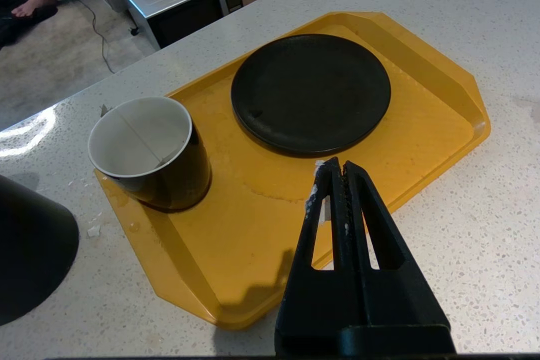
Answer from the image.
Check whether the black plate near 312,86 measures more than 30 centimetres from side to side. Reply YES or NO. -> NO
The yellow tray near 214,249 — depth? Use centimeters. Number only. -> 33.2
